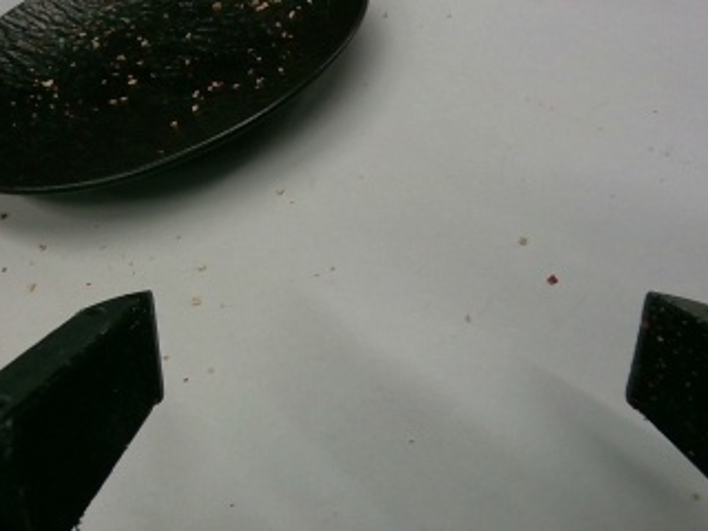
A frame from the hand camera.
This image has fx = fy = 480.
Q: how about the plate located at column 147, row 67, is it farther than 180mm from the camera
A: Yes
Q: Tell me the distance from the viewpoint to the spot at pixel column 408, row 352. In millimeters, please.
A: 130mm
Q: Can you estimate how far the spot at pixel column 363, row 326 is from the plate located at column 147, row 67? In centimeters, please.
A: 17.5cm
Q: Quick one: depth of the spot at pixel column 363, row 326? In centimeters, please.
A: 13.7cm
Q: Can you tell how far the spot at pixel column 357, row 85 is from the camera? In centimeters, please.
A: 20.4cm
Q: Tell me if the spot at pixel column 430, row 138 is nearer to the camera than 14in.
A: Yes
